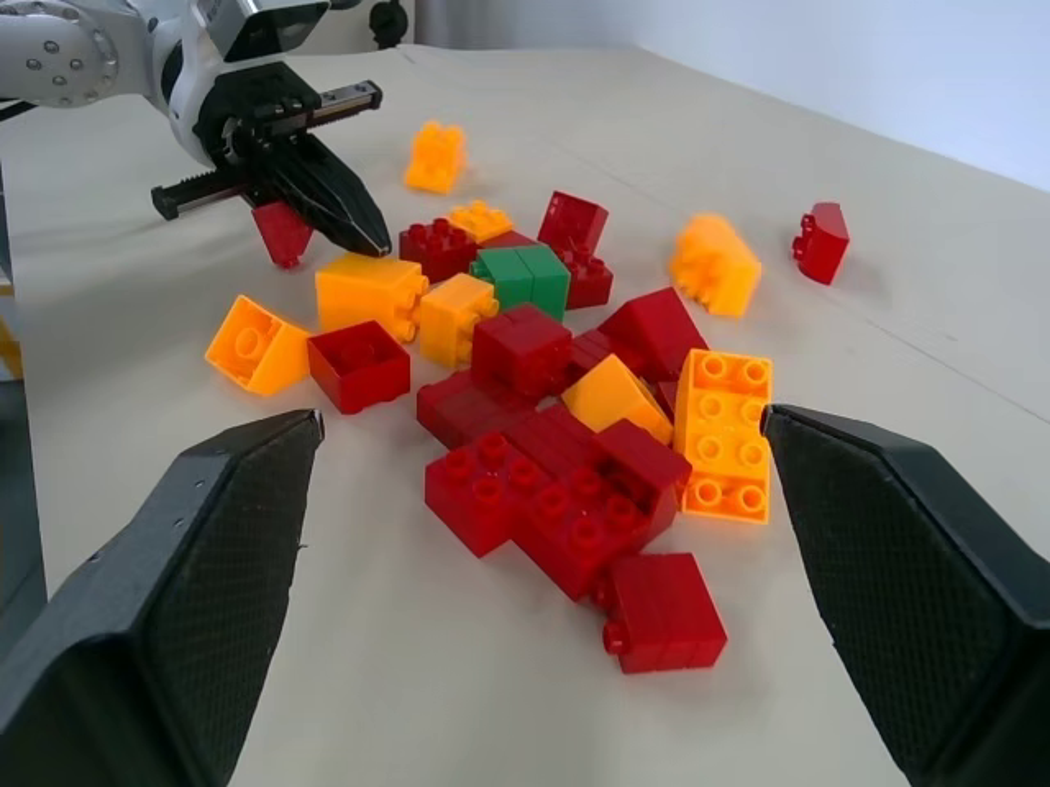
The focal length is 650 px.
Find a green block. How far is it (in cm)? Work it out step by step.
Position in the image: (542, 261)
Endpoints: (532, 287), (569, 274)
Apparent size = sqrt((569 - 532)^2 + (287 - 274)^2) = 39 px
Physical size ≈ 1.9 cm
Distance from the camera = focal length * physical size / apparent size = 650 * 1.9 / 39 = 31.7 cm
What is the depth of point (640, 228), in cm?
43.2
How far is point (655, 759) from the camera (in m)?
0.169
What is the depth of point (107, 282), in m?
0.321
